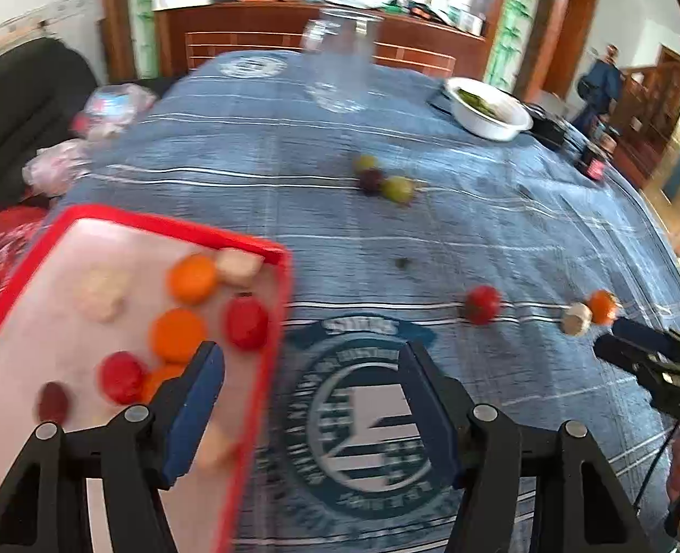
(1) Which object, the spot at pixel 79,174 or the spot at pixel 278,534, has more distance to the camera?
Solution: the spot at pixel 79,174
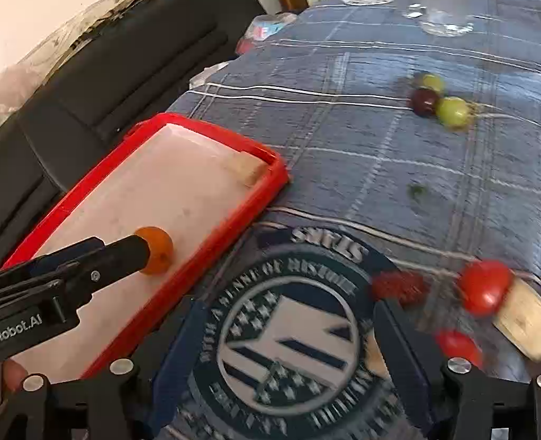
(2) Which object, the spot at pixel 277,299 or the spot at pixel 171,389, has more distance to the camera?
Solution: the spot at pixel 277,299
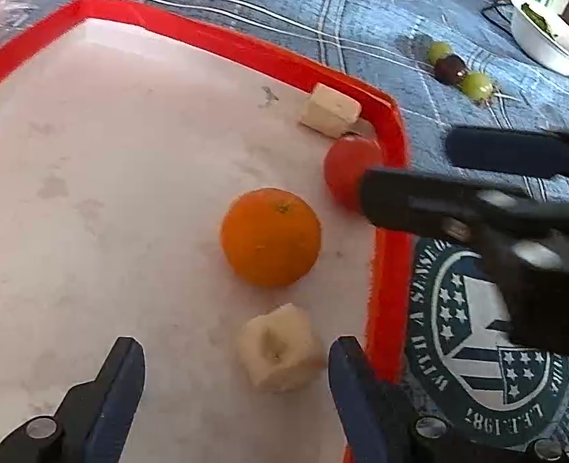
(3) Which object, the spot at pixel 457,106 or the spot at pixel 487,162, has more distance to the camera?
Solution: the spot at pixel 457,106
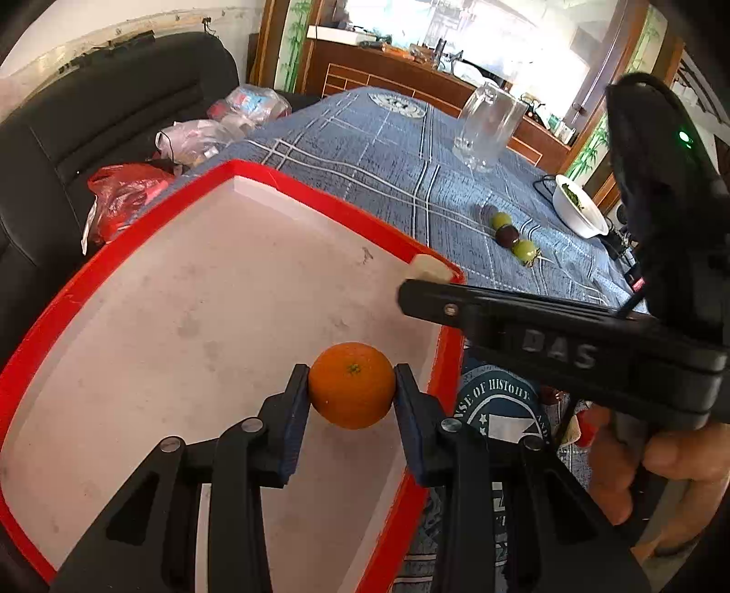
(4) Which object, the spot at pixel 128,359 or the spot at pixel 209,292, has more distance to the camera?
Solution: the spot at pixel 209,292
